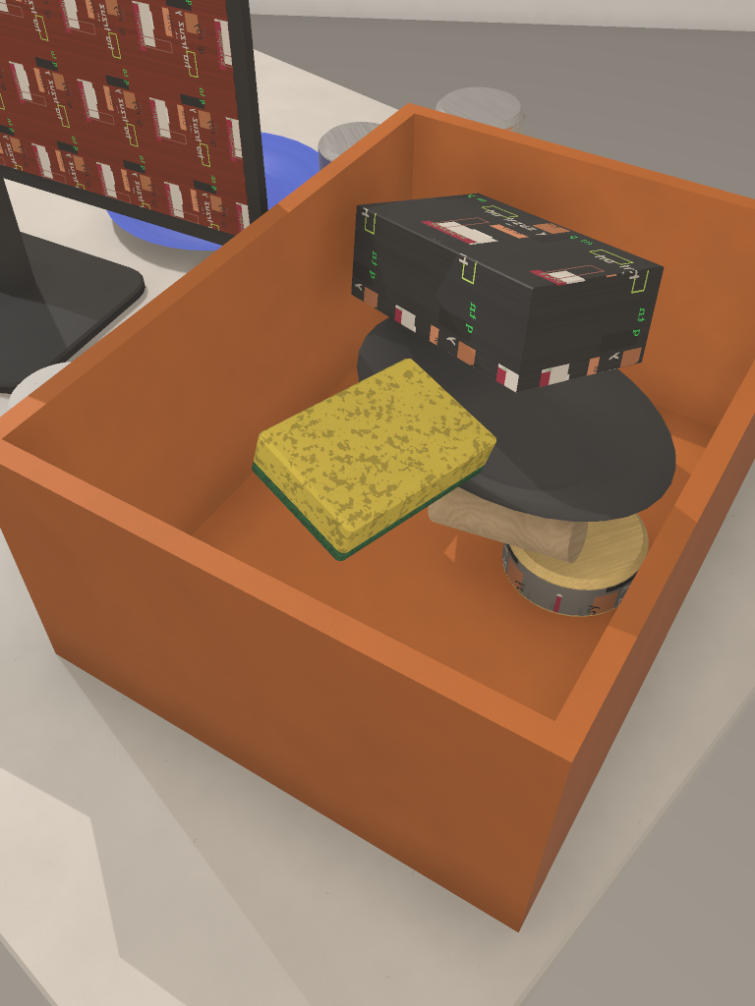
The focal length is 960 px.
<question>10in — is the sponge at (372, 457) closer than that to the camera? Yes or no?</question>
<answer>No.</answer>
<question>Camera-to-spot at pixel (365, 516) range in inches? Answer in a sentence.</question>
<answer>It's 17.8in away.</answer>
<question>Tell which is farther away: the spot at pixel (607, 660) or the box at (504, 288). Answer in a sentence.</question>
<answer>The box at (504, 288) is further.</answer>
